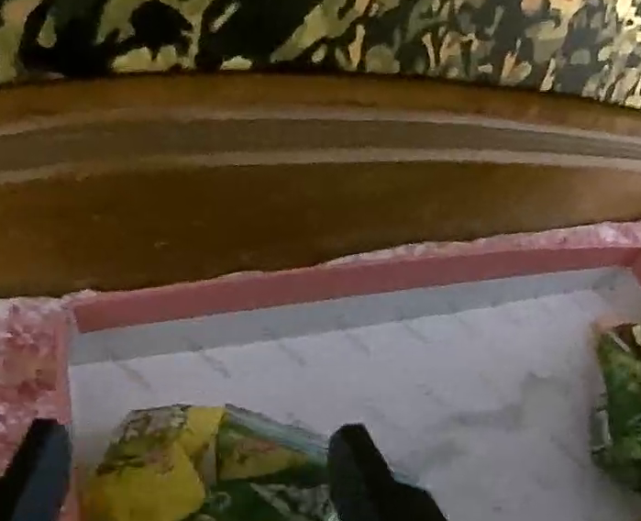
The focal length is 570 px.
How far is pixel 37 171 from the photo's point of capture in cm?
13.4

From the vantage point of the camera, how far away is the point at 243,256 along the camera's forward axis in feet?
0.600

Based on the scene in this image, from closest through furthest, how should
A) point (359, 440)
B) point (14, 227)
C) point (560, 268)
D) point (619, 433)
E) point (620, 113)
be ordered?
1. point (359, 440)
2. point (14, 227)
3. point (619, 433)
4. point (560, 268)
5. point (620, 113)

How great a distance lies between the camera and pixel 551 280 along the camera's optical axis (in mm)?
248

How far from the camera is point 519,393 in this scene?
0.700 ft

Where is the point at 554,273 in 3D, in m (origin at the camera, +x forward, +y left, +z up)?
(0.247, -0.111, -0.005)

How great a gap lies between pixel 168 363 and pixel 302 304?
48mm

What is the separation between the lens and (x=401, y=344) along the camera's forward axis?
0.208m

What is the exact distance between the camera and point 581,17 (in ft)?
0.743

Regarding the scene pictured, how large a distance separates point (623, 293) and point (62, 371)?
0.264 meters

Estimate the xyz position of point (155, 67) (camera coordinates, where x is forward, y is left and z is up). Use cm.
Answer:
(15.7, 4.8, 5.9)

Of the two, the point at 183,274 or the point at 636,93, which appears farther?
the point at 636,93

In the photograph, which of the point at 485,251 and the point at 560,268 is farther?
the point at 560,268

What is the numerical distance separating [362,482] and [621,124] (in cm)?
26.8

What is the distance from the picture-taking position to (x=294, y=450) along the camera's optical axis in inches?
5.61

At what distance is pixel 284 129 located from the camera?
0.169 m

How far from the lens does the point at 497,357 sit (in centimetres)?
22.1

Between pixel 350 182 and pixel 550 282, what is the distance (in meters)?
0.123

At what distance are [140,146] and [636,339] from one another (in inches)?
9.13

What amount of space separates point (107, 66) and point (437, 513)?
14.3cm

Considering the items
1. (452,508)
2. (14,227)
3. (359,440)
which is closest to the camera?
(359,440)

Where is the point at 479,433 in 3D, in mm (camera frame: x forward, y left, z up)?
(196, -61, -62)

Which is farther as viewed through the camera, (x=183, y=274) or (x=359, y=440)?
(x=183, y=274)
